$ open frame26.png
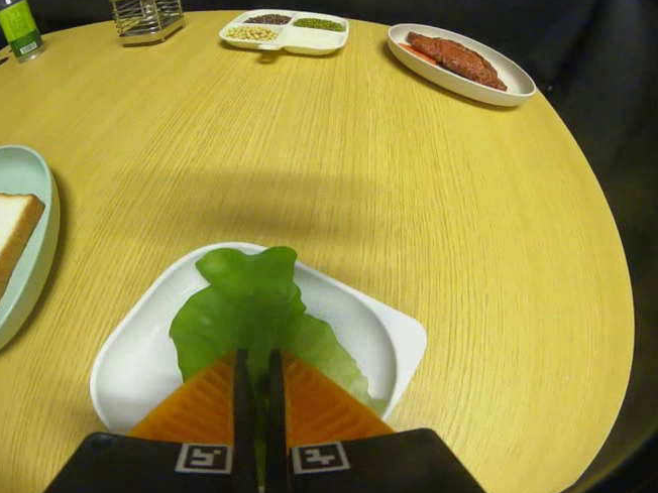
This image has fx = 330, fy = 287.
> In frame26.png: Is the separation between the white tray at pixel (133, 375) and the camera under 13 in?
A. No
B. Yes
B.
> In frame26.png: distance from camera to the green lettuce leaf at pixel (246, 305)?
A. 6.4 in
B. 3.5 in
A.
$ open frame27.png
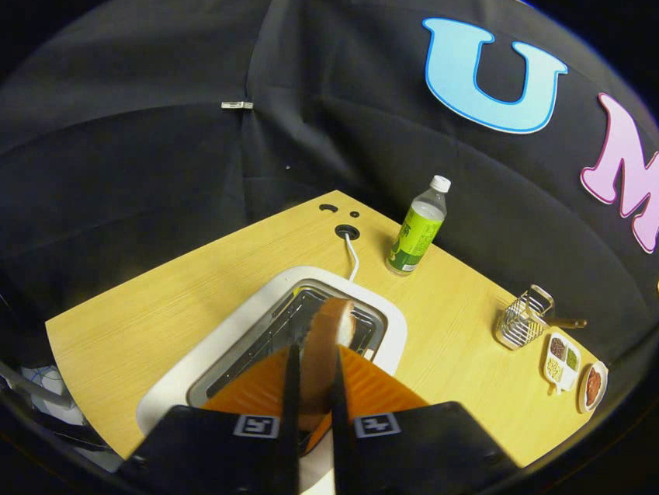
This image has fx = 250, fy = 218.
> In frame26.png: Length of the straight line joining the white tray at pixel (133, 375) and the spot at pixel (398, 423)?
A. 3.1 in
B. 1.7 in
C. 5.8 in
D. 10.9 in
C.
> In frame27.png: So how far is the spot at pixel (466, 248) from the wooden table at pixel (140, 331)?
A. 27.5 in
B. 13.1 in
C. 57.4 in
A.
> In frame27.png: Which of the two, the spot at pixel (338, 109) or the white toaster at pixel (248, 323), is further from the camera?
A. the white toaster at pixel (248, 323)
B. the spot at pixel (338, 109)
B.
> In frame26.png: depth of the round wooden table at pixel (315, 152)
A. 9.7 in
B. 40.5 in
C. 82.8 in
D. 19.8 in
A.
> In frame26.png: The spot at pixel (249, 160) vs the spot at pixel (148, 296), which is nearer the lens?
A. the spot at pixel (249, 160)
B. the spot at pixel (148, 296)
B.
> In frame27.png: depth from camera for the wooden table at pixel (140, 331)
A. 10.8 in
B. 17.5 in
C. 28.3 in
A.
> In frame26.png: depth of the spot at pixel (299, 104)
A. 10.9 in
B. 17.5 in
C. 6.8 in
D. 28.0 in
A.
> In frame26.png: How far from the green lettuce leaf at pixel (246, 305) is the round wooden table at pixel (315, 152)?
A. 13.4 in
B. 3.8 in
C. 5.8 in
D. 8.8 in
C.
